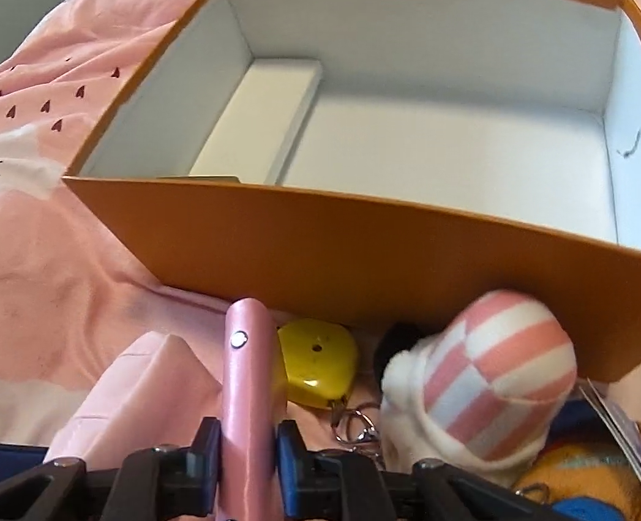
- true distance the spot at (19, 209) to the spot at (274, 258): 21.1 cm.
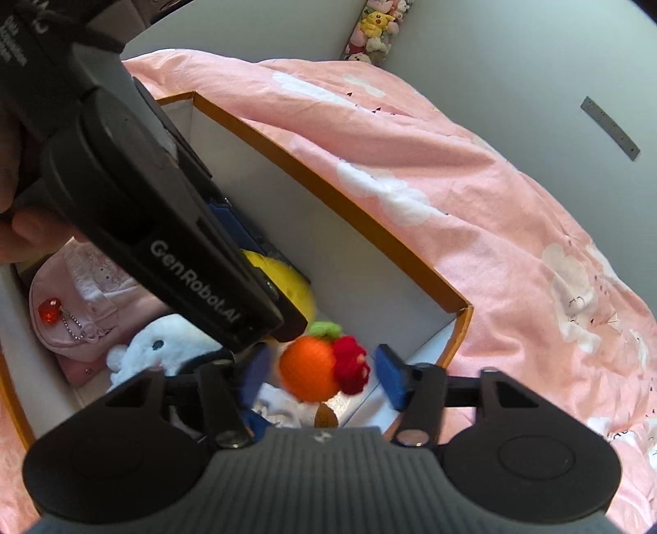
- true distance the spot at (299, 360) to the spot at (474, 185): 34.8 cm.
